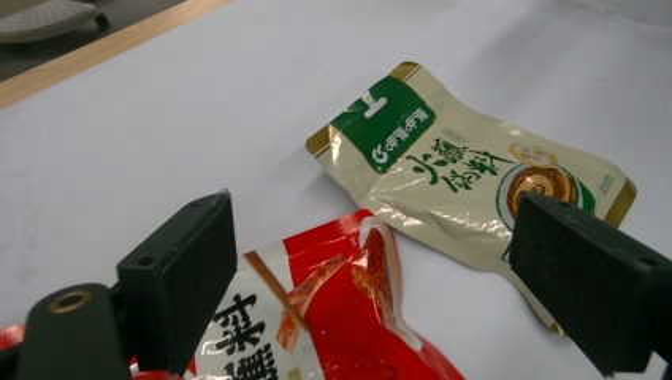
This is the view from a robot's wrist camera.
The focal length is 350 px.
[request] Range to point (324, 350)? Round it.
[reply] 0.15 m
[request] Verify: point (414, 352) has smaller depth from the camera than point (455, 53). Return a boolean.
[reply] true
[request] Does point (241, 347) fall at a range of less than 0.09 m from the camera? Return a boolean.
[reply] false
[request] Which is the closer of the two, point (577, 312) or point (273, 341)?
[reply] point (577, 312)
[request] Report the depth value at point (176, 159). Round it.
[reply] 0.25 m
